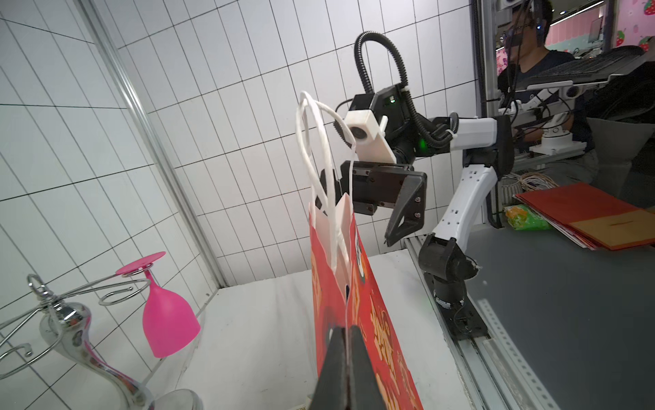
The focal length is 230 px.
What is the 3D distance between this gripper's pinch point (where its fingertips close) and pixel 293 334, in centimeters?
53.3

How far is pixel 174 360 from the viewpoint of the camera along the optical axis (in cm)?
58.5

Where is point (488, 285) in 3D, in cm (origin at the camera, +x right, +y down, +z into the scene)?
(34.6, 17.3, 53.4)

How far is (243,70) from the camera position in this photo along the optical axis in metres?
0.651

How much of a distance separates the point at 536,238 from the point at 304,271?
0.689 metres

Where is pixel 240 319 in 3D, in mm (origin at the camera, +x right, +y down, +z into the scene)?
(-282, 304, 655)

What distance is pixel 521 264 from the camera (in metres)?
0.563

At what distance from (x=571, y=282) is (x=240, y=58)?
0.946m

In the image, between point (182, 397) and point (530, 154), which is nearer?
point (182, 397)

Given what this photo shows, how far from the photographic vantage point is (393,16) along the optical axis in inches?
23.35

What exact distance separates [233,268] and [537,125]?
107.4 cm

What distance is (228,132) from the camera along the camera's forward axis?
27.94 inches

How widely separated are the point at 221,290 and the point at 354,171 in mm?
740

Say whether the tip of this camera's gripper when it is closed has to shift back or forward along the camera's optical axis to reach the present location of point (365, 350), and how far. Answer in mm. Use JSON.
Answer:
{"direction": "back", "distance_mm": 19}

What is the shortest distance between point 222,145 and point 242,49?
10.32 inches

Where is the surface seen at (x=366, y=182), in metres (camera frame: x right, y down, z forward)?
(0.038, -0.030, 0.311)

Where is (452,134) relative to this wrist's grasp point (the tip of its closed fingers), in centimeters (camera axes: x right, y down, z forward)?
(19.3, -16.4, 29.7)

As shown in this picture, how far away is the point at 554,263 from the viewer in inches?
21.29

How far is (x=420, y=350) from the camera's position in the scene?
443 mm

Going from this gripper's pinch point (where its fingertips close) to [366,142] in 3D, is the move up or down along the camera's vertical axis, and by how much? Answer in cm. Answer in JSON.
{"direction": "up", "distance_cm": 11.8}

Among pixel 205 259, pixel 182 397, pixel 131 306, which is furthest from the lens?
pixel 205 259

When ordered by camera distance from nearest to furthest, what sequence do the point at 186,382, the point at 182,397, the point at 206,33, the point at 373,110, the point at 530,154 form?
the point at 373,110 → the point at 182,397 → the point at 186,382 → the point at 206,33 → the point at 530,154

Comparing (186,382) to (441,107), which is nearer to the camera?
(186,382)

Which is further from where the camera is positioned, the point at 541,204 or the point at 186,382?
the point at 541,204

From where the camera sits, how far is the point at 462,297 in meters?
0.495

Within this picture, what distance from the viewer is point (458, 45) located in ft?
1.992

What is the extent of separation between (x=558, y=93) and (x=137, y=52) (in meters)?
1.167
